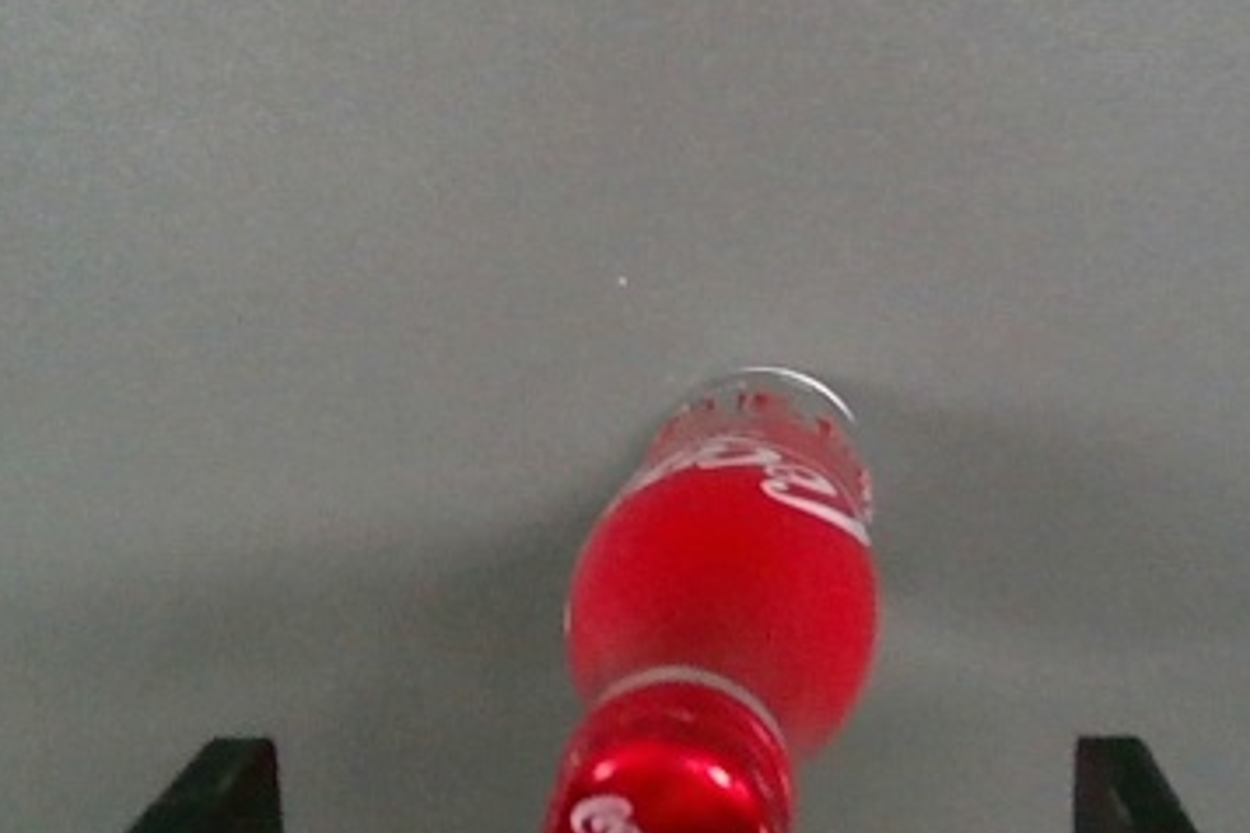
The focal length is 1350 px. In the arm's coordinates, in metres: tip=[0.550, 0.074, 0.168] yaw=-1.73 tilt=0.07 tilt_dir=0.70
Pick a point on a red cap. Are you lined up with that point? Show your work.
Red cap: pixel (674, 803)
Going straight down, the gripper lands at: (662, 762)
Gap right in the image ≈ 0.002 m
Gap up in the image ≈ -0.001 m
Image right, in the arm's axes = (cos(yaw), sin(yaw)) = (cos(-1.73), sin(-1.73)) = (-0.159, -0.987)
Image up, in the arm's axes = (-sin(yaw), cos(yaw)) = (0.987, -0.159)
Move = gap right × image right + gap up × image up = 0.002 × (-0.159, -0.987) + (-0.001) × (0.987, -0.159) = (-0.001, -0.002) m
Goal = tip + move = (0.550, 0.074) + (-0.001, -0.002) = (0.549, 0.072) m
Distance to move = √((-0.001)² + (-0.002)²) = 0.002 m
Lined up (within 0.02 m)? 0.002 < 0.02, so yes
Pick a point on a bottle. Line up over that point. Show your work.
Bottle: pixel (719, 596)
Going straight down, the gripper lands at: (662, 762)
Gap right in the image ≈ 0.004 m
Gap up in the image ≈ 0.007 m
Image right, in the arm's axes = (cos(yaw), sin(yaw)) = (cos(-1.73), sin(-1.73)) = (-0.159, -0.987)
Image up, in the arm's axes = (-sin(yaw), cos(yaw)) = (0.987, -0.159)
Move = gap right × image right + gap up × image up = 0.004 × (-0.159, -0.987) + 0.007 × (0.987, -0.159) = (0.006, -0.005) m
Goal = tip + move = (0.550, 0.074) + (0.006, -0.005) = (0.556, 0.069) m
Distance to move = √(0.006² + (-0.005)²) = 0.008 m
Lined up before moving (within 0.02 m)? 0.008 < 0.02, so yes
